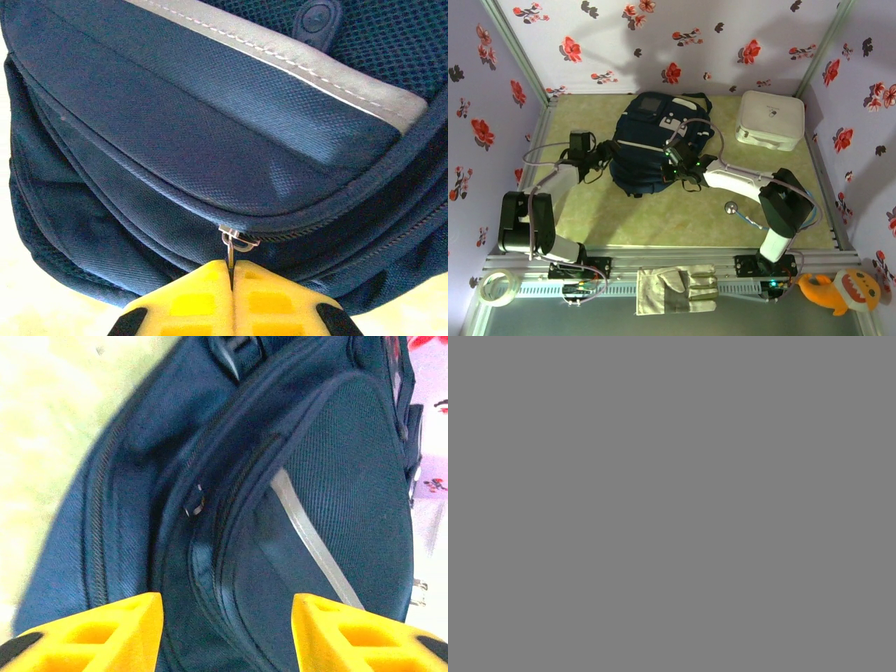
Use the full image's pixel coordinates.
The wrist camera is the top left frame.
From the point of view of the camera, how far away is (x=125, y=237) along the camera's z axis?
0.521ft

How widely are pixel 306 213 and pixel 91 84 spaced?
4.61 inches

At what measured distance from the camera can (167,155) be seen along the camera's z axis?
0.365ft

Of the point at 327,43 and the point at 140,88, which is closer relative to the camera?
the point at 327,43

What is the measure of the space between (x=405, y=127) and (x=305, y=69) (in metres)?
0.035

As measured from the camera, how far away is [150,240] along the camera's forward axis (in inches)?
5.52

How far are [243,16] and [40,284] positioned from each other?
0.880 ft

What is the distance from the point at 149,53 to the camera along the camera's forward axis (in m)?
0.123

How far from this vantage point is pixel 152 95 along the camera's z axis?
0.397 feet

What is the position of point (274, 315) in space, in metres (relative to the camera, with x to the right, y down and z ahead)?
(0.011, 0.033, 0.060)

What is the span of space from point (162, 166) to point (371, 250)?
0.293ft

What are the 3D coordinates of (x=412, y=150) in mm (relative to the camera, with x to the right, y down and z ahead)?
(57, -5, 82)

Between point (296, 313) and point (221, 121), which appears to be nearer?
point (296, 313)

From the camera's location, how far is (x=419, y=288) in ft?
0.487

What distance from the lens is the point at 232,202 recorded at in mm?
96

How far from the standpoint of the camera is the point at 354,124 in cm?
8.1

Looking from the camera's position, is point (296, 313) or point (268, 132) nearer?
point (296, 313)
